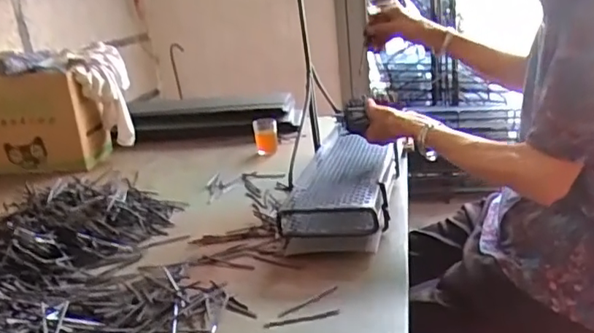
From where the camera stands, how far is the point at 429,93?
2.74m

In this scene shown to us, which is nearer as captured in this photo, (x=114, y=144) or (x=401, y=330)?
(x=401, y=330)

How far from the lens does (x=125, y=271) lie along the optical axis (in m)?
0.92

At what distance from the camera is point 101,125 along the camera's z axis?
1522 mm

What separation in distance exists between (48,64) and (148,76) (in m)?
1.25

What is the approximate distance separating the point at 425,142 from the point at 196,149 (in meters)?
0.76

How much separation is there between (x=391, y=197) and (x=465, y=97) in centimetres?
167.6

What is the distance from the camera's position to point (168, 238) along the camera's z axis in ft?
3.37

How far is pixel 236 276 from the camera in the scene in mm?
852

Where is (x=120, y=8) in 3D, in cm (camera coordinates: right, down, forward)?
(-71.5, -64.4, 236.6)

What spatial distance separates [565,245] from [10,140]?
1.31m

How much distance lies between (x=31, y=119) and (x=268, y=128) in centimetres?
57.7

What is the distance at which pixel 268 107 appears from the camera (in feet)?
5.04

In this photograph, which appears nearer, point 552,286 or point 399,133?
point 552,286

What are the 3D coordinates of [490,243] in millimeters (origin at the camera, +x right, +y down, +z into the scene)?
(333, 134, 980)

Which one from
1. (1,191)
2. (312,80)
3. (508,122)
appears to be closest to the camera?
(312,80)

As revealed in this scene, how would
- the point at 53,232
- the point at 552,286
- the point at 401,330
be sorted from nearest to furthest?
the point at 401,330
the point at 552,286
the point at 53,232

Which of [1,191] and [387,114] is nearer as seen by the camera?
[387,114]

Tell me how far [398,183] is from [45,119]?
86.5cm

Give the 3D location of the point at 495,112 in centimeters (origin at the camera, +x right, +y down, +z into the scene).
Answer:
(89.0, -24.2, 253.8)

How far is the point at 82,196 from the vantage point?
1062mm

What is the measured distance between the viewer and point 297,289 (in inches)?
31.09

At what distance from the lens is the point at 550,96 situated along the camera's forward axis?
2.392ft
